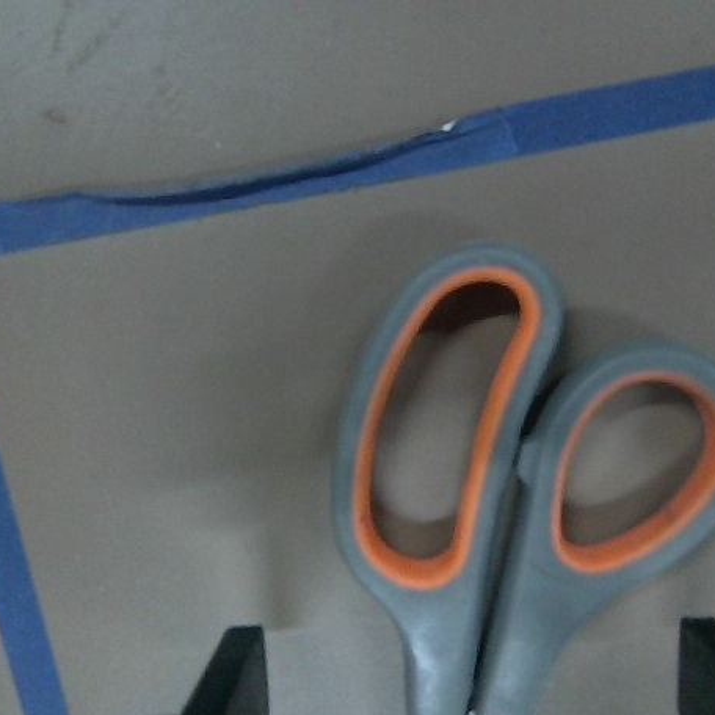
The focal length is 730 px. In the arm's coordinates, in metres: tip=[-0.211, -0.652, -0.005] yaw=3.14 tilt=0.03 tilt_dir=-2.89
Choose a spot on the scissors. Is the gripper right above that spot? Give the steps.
Scissors: pixel (482, 651)
Going straight down, the gripper lands at: (468, 641)
Gap right in the picture ≈ 0.002 m
Gap up in the picture ≈ 0.002 m
Picture right, in the arm's axes = (cos(yaw), sin(yaw)) = (cos(3.14), sin(3.14)) = (-1.000, 0.002)
Picture up, in the arm's axes = (-sin(yaw), cos(yaw)) = (-0.002, -1.000)
Move = gap right × picture right + gap up × picture up = 0.002 × (-1.000, 0.002) + 0.002 × (-0.002, -1.000) = (-0.002, -0.002) m
New position = tip + move = (-0.211, -0.652) + (-0.002, -0.002) = (-0.213, -0.654) m
Length of the move = √((-0.002)² + (-0.002)²) = 0.003 m
Lined up (within 0.02 m)? 0.003 < 0.02, so yes
